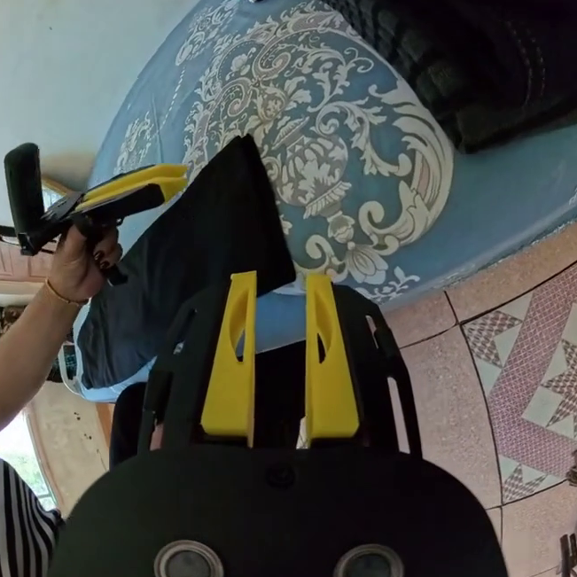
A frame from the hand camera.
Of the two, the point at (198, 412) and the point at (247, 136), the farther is the point at (247, 136).
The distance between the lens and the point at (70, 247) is twenty centimetres.
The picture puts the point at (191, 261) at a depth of twenty-eight centimetres.
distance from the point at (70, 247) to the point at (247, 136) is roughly twenty-two centimetres
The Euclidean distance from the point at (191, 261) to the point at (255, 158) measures fourteen centimetres.
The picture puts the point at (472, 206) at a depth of thirteen centimetres.
